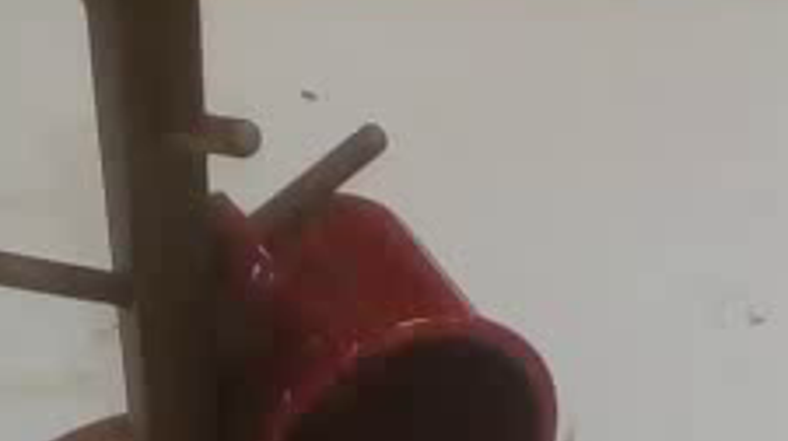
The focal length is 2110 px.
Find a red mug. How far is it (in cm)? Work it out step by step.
Location: (397, 418)
Opposite edges: (234, 407), (551, 379)
Size in the image = √((551 - 234)² + (407 - 379)²) = 318 px
Real size ≈ 9.4 cm
Depth = focal length × real size / size in the image = 2110 × 9.4 / 318 = 62.4 cm
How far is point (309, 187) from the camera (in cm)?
61.3
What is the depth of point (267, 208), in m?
0.611
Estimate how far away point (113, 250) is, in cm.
58.0
